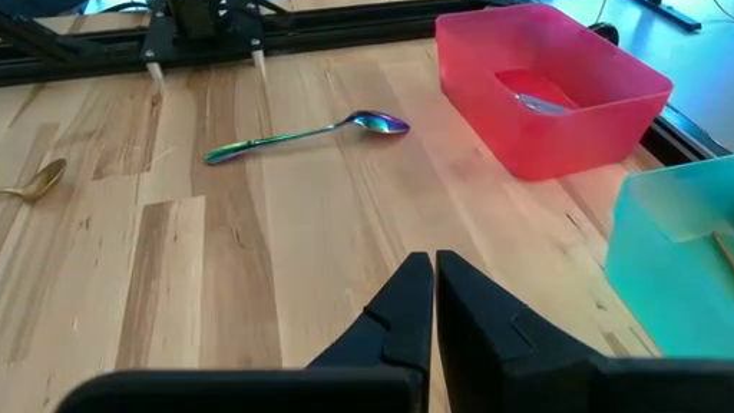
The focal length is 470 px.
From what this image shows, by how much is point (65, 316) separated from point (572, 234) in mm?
327

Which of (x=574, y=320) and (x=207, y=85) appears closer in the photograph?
(x=574, y=320)

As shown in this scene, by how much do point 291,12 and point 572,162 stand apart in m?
0.41

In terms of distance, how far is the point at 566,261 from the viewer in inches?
11.84

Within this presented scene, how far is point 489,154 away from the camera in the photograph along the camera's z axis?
384 mm

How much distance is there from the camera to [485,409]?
6.6 centimetres

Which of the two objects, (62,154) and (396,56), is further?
(396,56)

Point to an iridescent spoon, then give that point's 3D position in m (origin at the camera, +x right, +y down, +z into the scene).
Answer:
(379, 122), at (0.011, -0.072, 0.398)

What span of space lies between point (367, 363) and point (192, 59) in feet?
1.64

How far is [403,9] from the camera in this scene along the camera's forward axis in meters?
0.57

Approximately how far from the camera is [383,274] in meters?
0.30

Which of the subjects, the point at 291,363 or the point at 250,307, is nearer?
the point at 291,363

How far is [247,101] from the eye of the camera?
0.46 m

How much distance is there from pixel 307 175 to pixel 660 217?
249 mm

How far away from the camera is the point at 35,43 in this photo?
46.4 cm

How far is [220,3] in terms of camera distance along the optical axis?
50.1 cm

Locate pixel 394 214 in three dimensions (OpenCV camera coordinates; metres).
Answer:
(0.021, 0.005, 0.337)

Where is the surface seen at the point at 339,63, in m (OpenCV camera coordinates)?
(-0.030, -0.157, 0.508)
